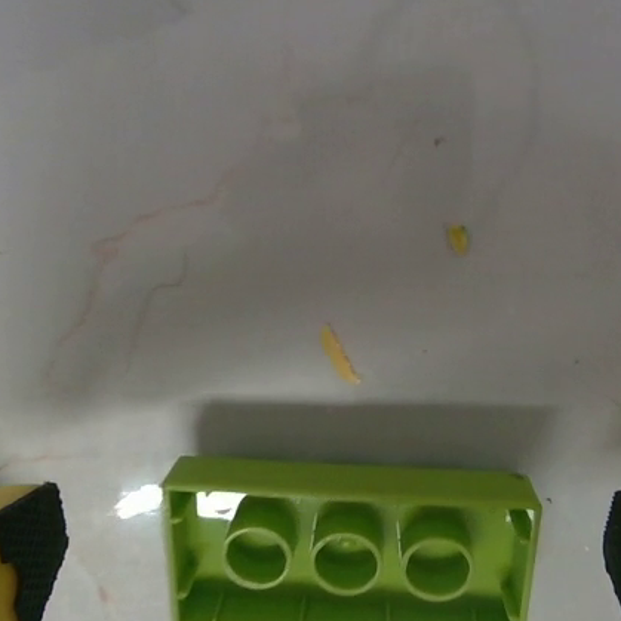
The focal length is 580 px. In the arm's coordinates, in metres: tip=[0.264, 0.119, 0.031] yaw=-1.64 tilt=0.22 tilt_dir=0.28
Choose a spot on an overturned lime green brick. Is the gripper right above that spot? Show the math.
Overturned lime green brick: at (350, 483)
Spot straight below the gripper: (339, 491)
Error right in the picture ~ 0.002 m
Error up in the picture ~ 0.001 m
Picture right, in the arm's axes = (cos(yaw), sin(yaw)) = (cos(-1.64), sin(-1.64)) = (-0.069, -0.998)
Picture up, in the arm's axes = (-sin(yaw), cos(yaw)) = (0.998, -0.069)
Move = error right * picture right + error up * picture up = 0.002 * (-0.069, -0.998) + 0.001 * (0.998, -0.069) = (0.001, -0.002) m
Target = tip + move = (0.264, 0.119) + (0.001, -0.002) = (0.265, 0.117) m
Length of the move = sqrt(0.001**2 + (-0.002)**2) = 0.002 m
Lined up (within 0.02 m)? 0.002 < 0.02, so yes
